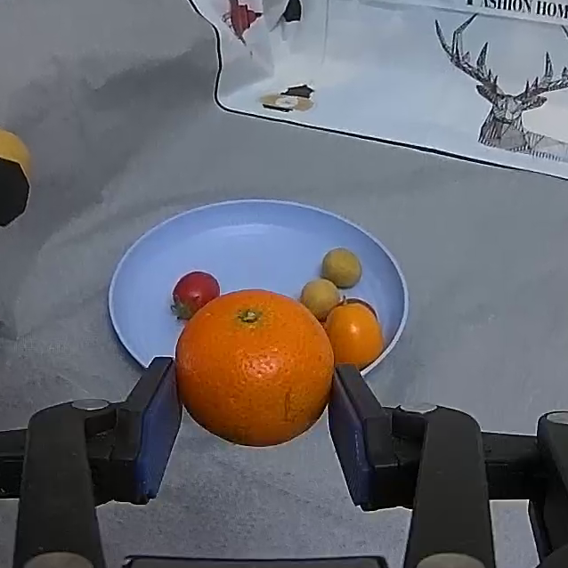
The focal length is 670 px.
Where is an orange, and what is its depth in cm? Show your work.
Pixel: (250, 358)
Opposite edges: (176, 368), (333, 368)
Size in pixels = 333 - 176 = 157 px
True size ≈ 3.1 cm
Depth = focal length · true size / size in pixels = 670 · 3.1 / 157 = 13.2 cm
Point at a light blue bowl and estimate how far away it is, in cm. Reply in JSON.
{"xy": [270, 246], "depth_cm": 49.4}
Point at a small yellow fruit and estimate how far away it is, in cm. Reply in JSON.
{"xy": [339, 265], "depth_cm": 46.0}
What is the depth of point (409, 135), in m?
0.65
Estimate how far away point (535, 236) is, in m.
0.51
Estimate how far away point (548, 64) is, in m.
0.66
